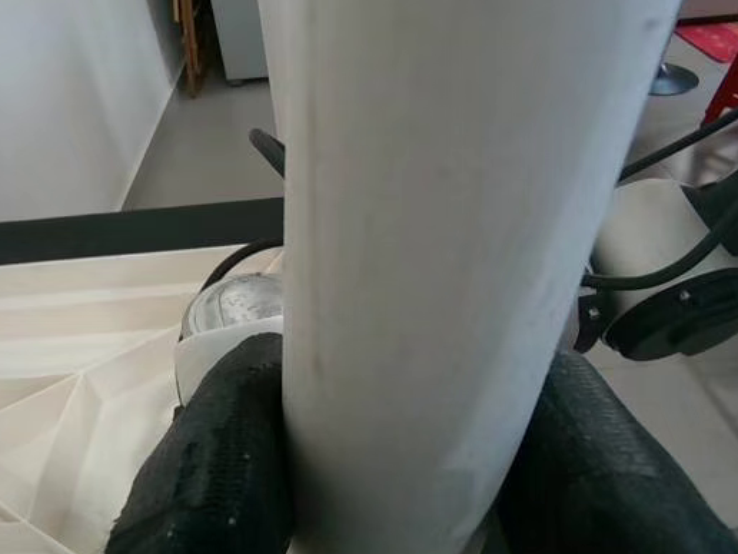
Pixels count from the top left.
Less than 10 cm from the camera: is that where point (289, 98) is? yes
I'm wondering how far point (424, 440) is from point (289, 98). 3.8 cm
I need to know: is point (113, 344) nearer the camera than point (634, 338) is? no
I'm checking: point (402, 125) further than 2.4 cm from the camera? yes
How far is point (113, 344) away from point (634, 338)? 31.7 cm
